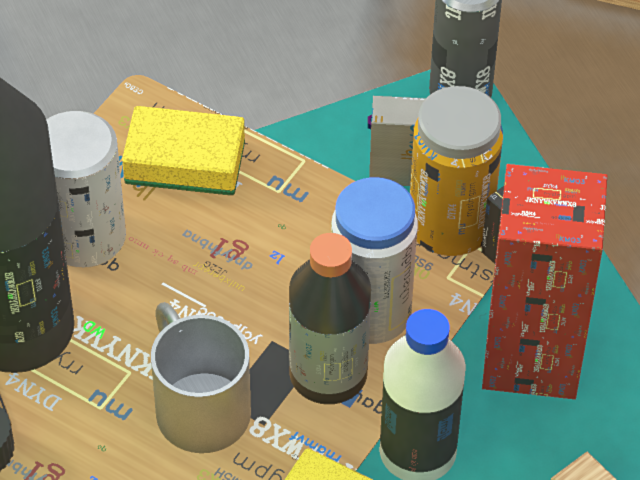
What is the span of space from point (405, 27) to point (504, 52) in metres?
0.142

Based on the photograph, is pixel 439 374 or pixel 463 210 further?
pixel 463 210

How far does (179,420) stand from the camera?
1.690 meters

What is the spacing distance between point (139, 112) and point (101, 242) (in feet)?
0.440

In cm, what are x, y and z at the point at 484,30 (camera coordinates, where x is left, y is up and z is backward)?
(-13.1, 16.7, -183.8)

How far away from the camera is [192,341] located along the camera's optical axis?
1.722 metres

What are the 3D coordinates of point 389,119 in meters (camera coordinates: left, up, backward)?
(-0.055, 0.095, -1.816)

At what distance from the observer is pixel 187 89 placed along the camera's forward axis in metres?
3.112

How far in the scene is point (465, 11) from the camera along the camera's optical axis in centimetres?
181.7

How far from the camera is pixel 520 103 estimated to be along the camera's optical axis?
3.102 meters

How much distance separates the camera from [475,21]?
5.990 feet

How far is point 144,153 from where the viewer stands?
72.87 inches

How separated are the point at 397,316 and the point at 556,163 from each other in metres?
1.319

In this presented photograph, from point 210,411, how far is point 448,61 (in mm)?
380

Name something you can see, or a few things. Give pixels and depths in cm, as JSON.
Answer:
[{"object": "can", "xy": [87, 187], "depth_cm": 173.8}, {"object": "jar", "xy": [381, 248], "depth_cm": 167.9}]

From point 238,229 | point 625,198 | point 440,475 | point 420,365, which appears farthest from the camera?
point 625,198

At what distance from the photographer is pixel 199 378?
5.759 feet

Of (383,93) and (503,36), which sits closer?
(383,93)
